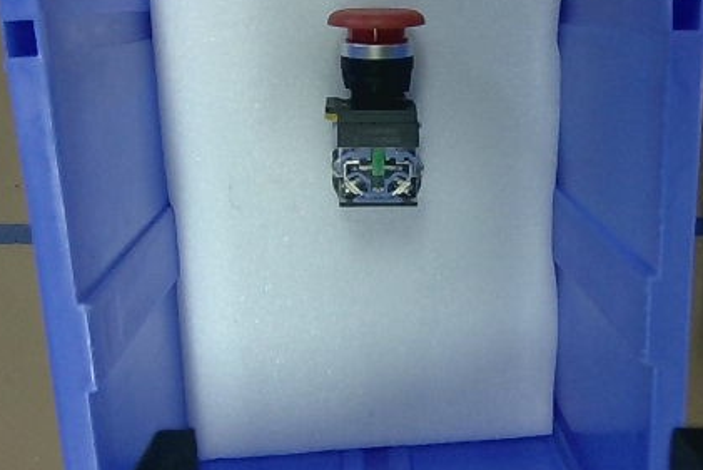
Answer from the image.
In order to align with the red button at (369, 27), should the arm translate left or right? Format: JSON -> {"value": "left"}
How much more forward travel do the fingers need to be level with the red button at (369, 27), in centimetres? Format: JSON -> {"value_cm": 14.6}
